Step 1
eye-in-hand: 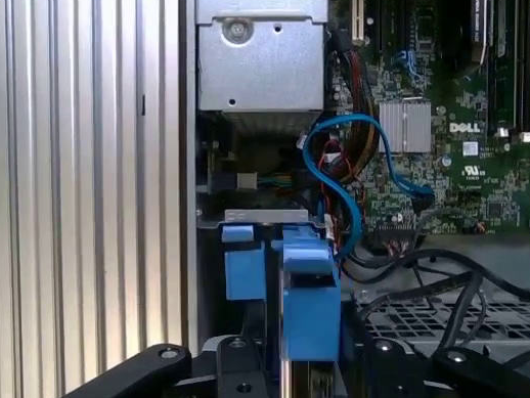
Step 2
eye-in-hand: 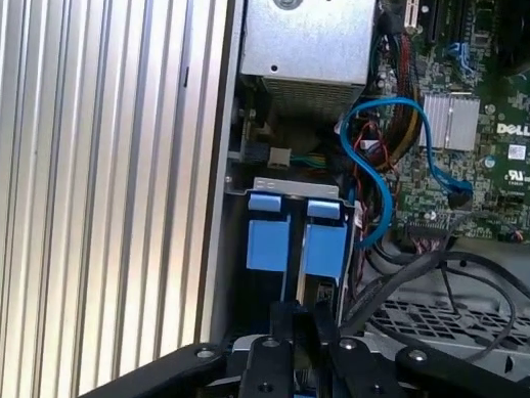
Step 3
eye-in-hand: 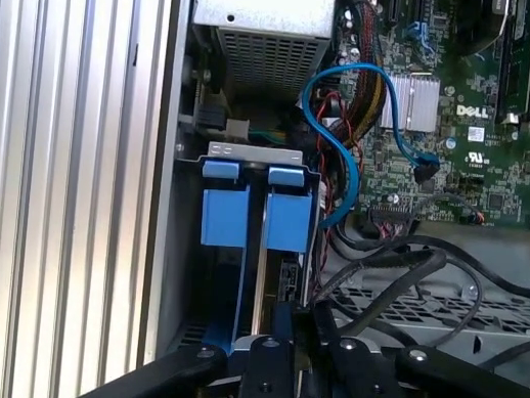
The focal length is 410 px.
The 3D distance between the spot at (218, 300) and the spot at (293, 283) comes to 5 inches.
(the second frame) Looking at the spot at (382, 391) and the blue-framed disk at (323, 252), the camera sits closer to the spot at (382, 391).
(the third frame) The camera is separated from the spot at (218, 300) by 12 inches.
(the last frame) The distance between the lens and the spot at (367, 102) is 10 inches.
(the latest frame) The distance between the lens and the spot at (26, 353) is 13 inches.
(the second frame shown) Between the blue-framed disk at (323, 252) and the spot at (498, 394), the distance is 5 inches.
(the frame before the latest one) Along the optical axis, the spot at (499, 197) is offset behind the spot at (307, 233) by 5 inches.
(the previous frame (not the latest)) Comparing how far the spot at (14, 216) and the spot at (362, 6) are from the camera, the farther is the spot at (14, 216).
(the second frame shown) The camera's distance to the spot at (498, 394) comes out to 3 inches.
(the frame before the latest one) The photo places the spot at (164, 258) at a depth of 15 inches.
